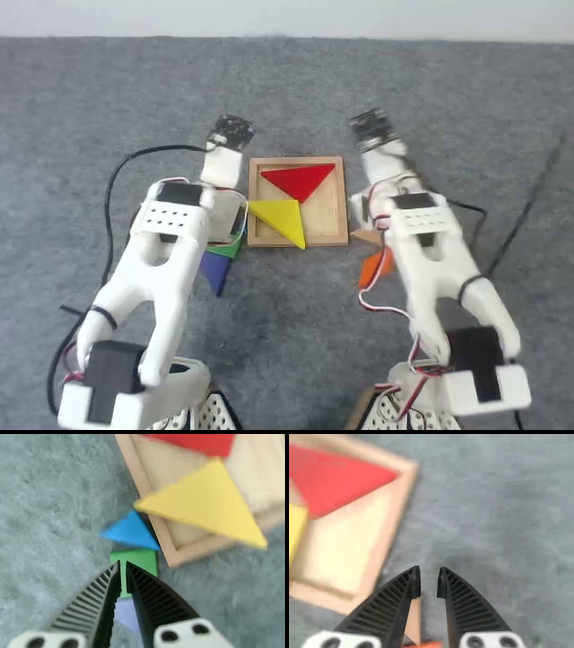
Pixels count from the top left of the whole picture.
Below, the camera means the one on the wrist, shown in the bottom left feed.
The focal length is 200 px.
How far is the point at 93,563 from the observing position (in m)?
0.17

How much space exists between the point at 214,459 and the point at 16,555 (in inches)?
6.83

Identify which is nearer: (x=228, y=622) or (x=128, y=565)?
(x=128, y=565)

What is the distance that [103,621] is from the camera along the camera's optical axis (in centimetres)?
8.6

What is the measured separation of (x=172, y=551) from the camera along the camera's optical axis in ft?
0.50

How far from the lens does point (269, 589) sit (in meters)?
0.16

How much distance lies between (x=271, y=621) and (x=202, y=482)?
0.415 ft

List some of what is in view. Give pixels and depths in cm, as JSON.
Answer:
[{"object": "green square", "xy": [141, 562], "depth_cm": 15.2}, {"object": "blue triangle", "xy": [129, 530], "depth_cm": 15.1}]

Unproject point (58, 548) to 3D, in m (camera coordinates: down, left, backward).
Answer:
(0.005, 0.069, -0.165)

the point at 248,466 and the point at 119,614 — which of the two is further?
the point at 119,614

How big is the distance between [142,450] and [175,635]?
0.409ft

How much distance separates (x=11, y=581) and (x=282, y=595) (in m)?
0.22

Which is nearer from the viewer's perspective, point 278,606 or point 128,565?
point 128,565

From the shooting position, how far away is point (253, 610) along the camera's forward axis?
16.5 centimetres

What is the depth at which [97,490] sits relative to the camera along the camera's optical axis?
0.16 m

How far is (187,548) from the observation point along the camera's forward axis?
15.2cm

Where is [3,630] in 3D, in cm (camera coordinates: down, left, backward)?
(7.9, 12.5, -18.0)

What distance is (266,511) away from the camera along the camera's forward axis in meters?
0.15
